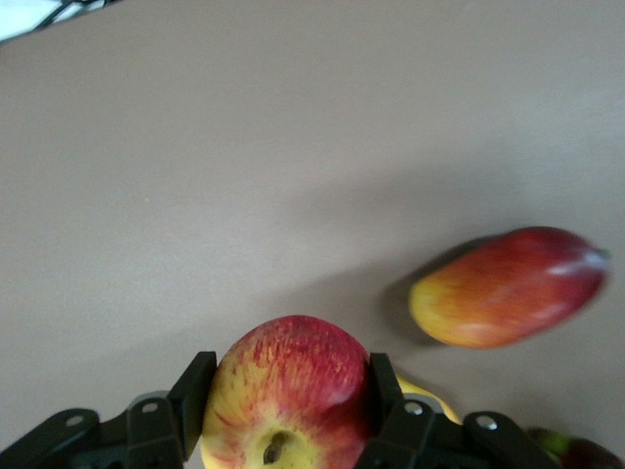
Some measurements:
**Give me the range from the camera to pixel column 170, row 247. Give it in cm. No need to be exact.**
28 centimeters

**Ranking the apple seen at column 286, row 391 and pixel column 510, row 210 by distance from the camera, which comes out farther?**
pixel column 510, row 210

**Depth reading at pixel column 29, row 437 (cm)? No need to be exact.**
10 centimeters

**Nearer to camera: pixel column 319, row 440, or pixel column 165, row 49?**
pixel column 319, row 440

